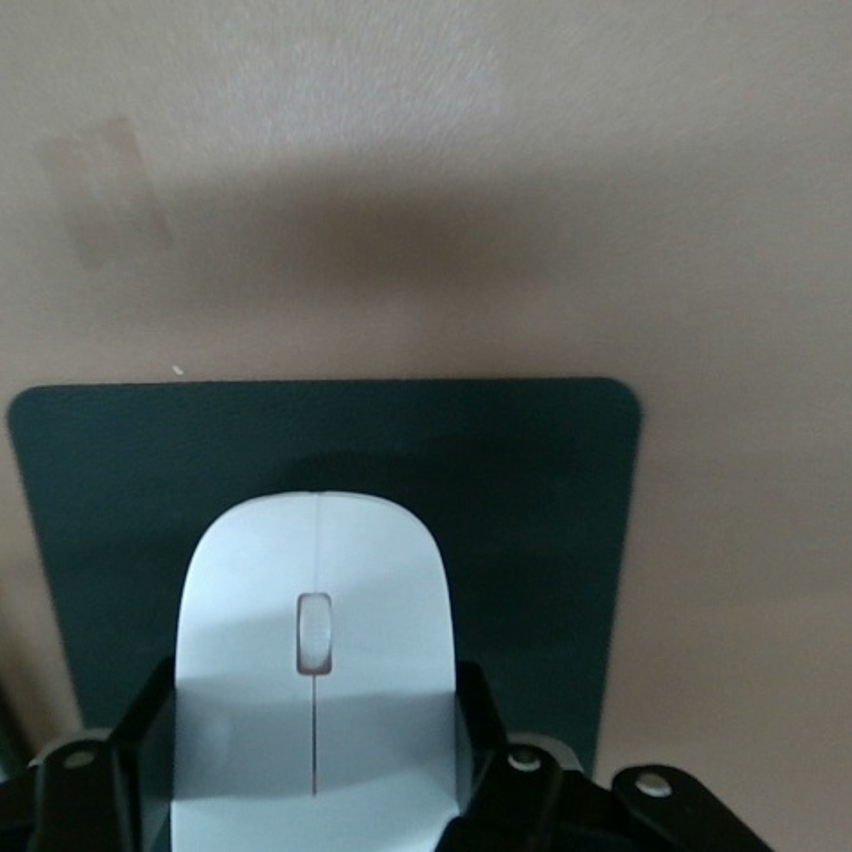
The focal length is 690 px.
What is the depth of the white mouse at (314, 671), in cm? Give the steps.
Actual size ≈ 5.7 cm
Edges: (176, 671), (453, 671)
Size in the image = 453 - 176 = 277 px
Distance = focal length × actual size / size in the image = 690 × 5.7 / 277 = 14.2 cm
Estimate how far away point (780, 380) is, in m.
0.165
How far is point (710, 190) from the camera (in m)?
0.150
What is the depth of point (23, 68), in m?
0.146
